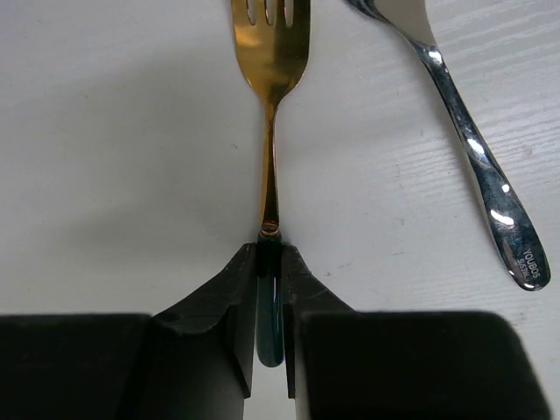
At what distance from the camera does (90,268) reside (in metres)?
0.166

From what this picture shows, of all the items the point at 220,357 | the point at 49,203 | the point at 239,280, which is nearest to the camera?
the point at 220,357

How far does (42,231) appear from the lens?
157mm

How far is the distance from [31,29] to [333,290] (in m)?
0.154

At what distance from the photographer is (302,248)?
15.1 centimetres

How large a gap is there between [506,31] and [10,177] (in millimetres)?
193

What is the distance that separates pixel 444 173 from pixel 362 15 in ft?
0.209

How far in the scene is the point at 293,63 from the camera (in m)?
0.110

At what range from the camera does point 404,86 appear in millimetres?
115

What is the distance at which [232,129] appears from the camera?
0.126m

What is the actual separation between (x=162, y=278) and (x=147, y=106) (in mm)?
83

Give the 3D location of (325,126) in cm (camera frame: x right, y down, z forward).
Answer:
(1.5, -3.2, 12.3)

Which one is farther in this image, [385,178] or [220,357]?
[385,178]

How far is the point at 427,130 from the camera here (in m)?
0.122

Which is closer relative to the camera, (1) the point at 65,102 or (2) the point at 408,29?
(2) the point at 408,29

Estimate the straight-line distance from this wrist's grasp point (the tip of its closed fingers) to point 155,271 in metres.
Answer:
0.058

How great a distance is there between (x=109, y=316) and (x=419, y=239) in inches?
5.27

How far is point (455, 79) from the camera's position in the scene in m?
0.112

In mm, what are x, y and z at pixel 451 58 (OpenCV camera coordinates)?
(54, -51, 109)

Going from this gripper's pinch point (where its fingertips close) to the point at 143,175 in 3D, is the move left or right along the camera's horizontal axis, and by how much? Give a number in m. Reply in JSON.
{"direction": "left", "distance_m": 0.050}

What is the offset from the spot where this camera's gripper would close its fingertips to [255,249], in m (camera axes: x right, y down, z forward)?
(-0.005, -0.002, -0.010)

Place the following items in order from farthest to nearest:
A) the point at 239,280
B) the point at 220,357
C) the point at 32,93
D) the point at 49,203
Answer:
the point at 49,203 → the point at 32,93 → the point at 239,280 → the point at 220,357

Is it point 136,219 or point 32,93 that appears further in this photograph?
point 136,219

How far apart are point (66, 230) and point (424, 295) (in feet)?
0.553

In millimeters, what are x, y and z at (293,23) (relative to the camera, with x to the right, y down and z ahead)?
(3, -59, 105)

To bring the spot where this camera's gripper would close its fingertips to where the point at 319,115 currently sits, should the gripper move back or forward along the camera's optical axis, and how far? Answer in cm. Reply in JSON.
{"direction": "back", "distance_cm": 2.8}

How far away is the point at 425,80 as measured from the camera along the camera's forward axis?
11.3cm
